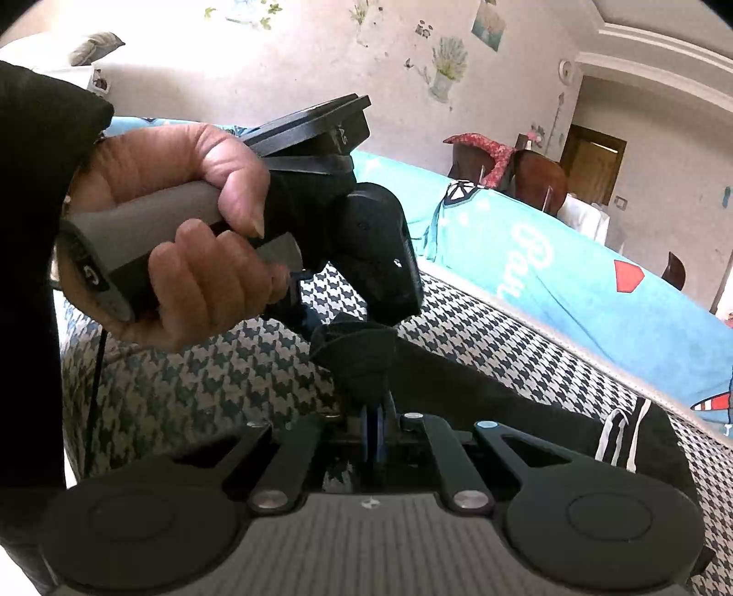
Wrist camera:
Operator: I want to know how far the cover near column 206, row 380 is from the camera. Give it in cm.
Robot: Depth: 21 cm.
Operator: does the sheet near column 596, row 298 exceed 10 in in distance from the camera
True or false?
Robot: True.
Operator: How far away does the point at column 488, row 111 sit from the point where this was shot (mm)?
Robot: 1913 mm or so.
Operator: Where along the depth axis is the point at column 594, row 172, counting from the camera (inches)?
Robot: I'd estimate 128 in.
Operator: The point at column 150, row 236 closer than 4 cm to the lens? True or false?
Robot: False.
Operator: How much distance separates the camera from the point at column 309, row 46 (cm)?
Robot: Roughly 115 cm.
